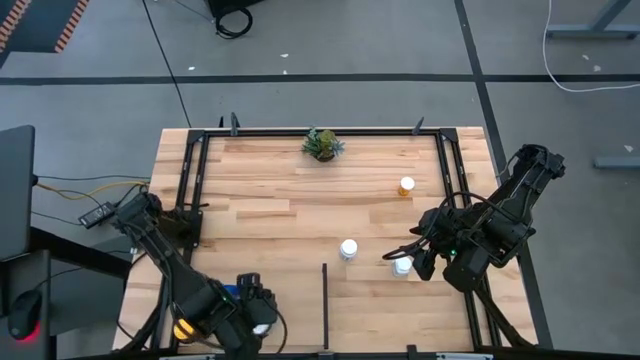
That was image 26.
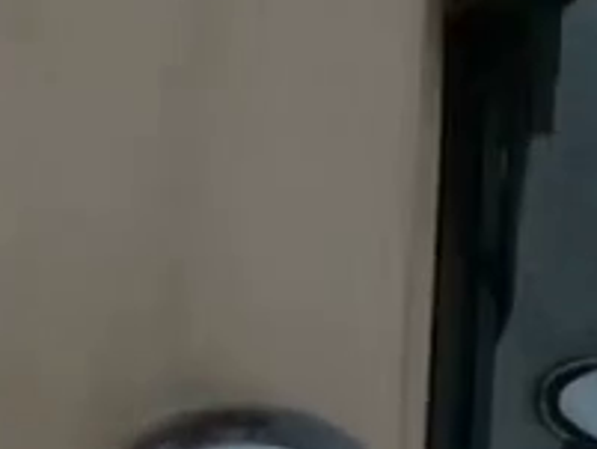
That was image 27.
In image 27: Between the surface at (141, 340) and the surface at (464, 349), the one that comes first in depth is the surface at (141, 340).
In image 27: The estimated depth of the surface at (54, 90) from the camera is 25 cm.
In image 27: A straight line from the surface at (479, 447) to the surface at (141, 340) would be 11 cm long.
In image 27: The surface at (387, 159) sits 27 cm from the camera.
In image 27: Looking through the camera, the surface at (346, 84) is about 27 cm away.
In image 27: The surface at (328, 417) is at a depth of 26 cm.
